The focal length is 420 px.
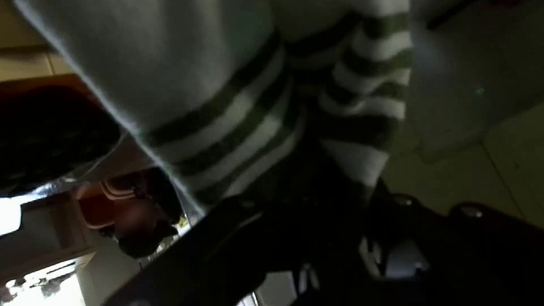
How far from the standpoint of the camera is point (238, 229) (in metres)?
0.112

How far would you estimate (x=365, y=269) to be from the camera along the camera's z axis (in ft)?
0.300

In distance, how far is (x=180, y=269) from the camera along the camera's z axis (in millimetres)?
96

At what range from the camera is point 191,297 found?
89mm

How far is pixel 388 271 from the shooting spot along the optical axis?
0.128 metres
